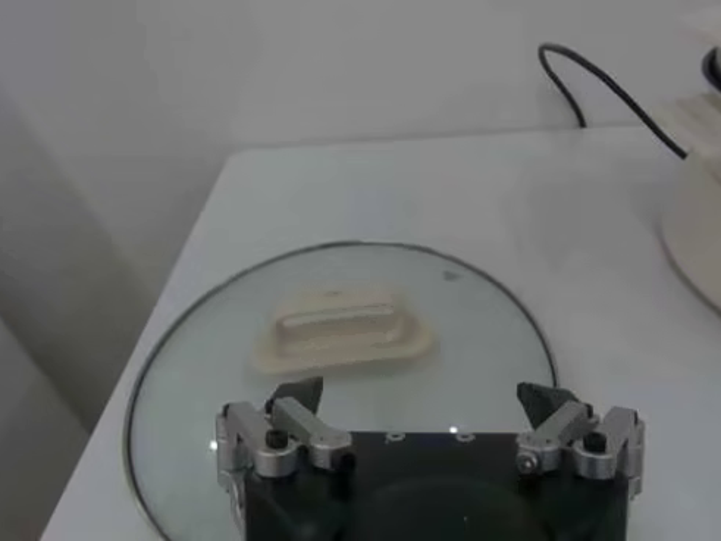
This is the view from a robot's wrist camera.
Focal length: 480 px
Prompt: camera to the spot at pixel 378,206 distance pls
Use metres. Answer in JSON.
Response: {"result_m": 0.502}

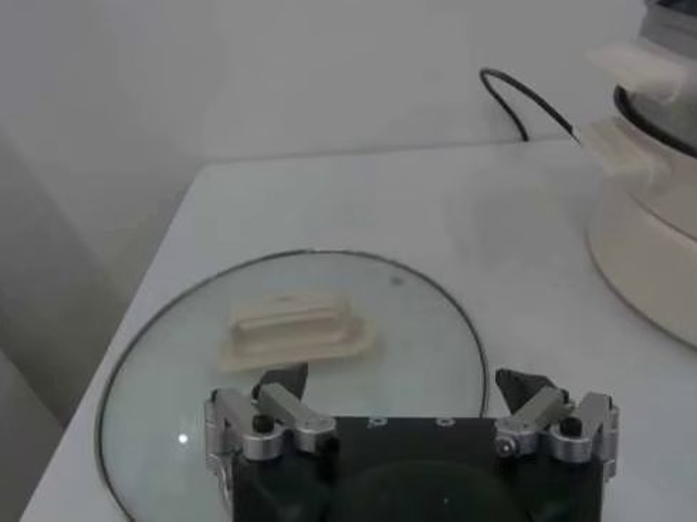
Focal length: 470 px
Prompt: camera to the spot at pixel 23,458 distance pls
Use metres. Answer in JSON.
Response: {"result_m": 0.711}

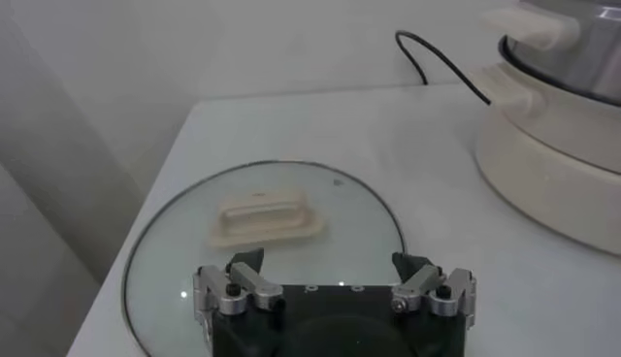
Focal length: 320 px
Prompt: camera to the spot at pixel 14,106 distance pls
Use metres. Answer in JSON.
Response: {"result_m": 0.597}

